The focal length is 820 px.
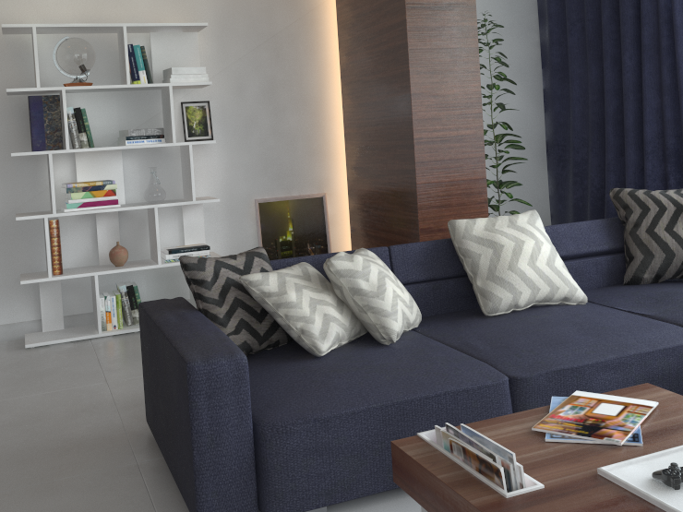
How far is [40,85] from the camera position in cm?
483

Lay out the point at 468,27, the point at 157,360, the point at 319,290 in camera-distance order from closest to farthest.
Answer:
the point at 157,360
the point at 319,290
the point at 468,27

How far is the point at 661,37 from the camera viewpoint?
4782 millimetres

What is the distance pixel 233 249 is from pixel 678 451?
12.6 ft

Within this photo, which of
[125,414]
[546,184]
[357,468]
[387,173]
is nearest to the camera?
[357,468]

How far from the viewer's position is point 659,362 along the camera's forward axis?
2.84 m

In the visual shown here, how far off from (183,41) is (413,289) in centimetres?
255

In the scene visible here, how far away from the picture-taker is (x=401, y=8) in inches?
174

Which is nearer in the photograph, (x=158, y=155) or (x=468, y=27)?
(x=468, y=27)

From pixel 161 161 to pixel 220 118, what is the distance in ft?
1.54

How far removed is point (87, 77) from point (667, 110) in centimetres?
348

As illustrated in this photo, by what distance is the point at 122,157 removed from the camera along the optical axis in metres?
5.06

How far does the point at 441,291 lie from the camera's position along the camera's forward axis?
3516mm

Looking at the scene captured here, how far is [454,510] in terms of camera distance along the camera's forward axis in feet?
5.84

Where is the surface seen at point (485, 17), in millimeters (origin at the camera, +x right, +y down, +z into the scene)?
(1049, -1728, 5736)

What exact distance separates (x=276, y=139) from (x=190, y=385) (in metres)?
3.29

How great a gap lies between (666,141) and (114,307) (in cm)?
346

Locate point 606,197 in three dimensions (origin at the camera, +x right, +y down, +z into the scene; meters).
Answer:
(1.78, -0.39, 5.42)

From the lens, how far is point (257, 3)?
5.25 m

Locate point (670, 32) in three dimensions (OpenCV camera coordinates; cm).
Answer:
(199, -134, 476)

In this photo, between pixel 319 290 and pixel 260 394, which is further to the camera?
pixel 319 290

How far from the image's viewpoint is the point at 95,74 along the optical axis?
194 inches
